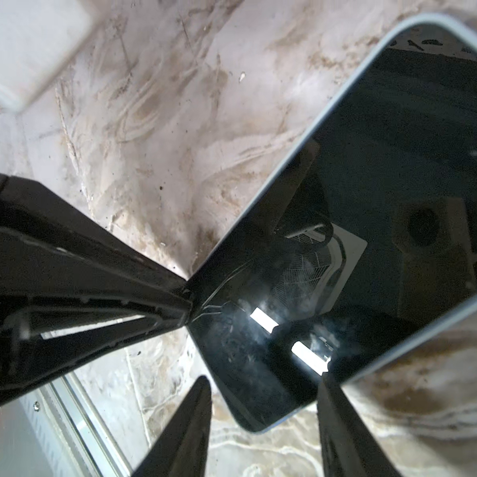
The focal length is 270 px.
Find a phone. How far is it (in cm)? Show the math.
Pixel: (451, 176)
Opposite edges: (326, 107), (456, 322)
Size in pixels = sqrt((456 - 326)^2 + (322 - 107)^2) = 251 px
Physical size: about 8.4 cm
Depth = focal length * physical size / size in pixels = 270 * 8.4 / 251 = 9.0 cm
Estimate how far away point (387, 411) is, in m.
0.101
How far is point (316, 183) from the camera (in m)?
0.109
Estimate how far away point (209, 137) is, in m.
0.140
